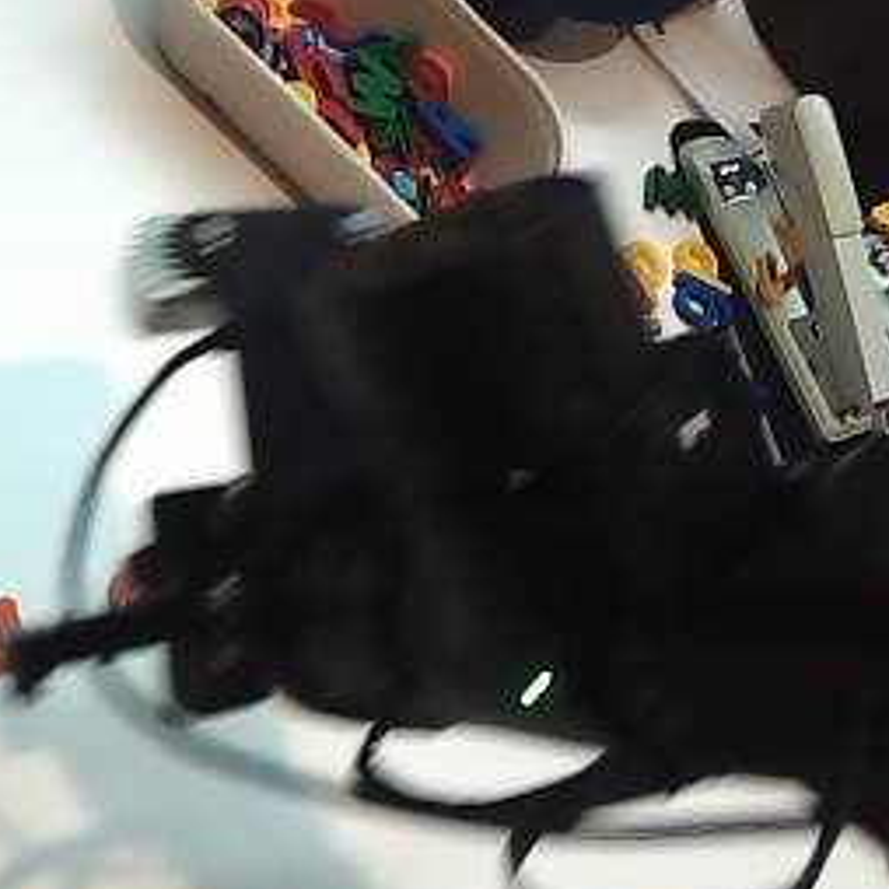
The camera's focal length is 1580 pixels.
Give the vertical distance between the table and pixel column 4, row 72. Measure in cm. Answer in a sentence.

Its height is 0.0 cm.

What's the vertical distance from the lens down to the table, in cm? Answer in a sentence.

It's 47.7 cm up.

